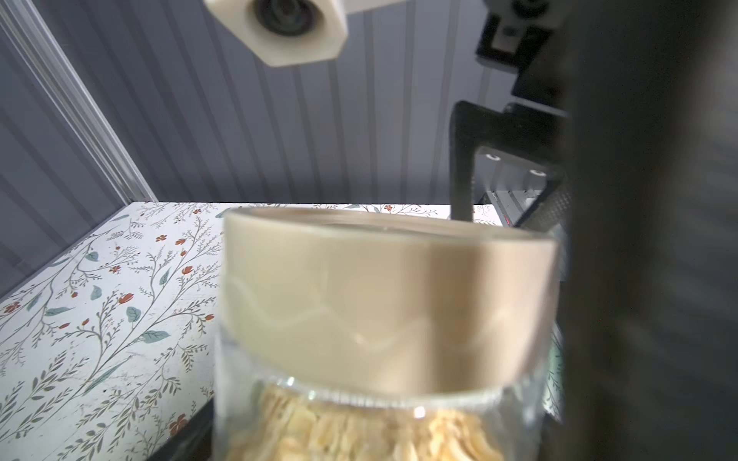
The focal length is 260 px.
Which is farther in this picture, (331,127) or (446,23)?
(331,127)

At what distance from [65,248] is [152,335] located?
0.320 m

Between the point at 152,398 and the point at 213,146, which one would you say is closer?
the point at 152,398

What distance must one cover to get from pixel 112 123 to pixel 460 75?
2.028 ft

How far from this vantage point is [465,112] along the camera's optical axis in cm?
10.5

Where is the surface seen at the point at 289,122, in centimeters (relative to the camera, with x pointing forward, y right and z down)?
(44.7, -13.8, -17.4)

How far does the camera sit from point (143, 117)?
46.5 centimetres

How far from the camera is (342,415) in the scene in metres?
0.045

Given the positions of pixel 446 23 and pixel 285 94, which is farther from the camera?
pixel 285 94

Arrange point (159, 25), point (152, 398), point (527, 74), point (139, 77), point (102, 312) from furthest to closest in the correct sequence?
point (139, 77) > point (159, 25) > point (102, 312) > point (152, 398) > point (527, 74)

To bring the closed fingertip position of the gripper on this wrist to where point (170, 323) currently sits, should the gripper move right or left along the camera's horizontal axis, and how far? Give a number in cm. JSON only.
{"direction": "left", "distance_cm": 24.1}

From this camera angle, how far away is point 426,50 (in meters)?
0.370

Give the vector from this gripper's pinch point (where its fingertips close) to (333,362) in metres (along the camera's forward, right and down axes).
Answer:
(-0.048, -0.007, -0.027)

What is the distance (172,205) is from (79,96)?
0.211 m

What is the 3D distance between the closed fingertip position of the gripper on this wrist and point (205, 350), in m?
0.274

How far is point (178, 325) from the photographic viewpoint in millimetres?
310

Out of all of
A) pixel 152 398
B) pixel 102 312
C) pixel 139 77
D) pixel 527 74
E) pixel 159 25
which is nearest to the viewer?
pixel 527 74

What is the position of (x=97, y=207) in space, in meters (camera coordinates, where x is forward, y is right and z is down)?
(0.496, -0.522, -0.041)

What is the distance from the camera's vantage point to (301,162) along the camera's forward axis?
1.612 feet

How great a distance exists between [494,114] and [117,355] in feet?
1.356

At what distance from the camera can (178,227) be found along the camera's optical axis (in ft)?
1.488

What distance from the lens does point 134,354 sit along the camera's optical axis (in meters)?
0.286

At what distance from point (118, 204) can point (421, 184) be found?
622mm

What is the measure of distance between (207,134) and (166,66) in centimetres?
10.5

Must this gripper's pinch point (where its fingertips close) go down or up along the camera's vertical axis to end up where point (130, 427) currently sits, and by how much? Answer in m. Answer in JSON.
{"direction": "down", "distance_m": 0.118}

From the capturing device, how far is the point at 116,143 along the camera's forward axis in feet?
1.624

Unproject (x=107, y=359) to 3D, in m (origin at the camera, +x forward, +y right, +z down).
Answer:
(0.282, -0.286, 0.132)
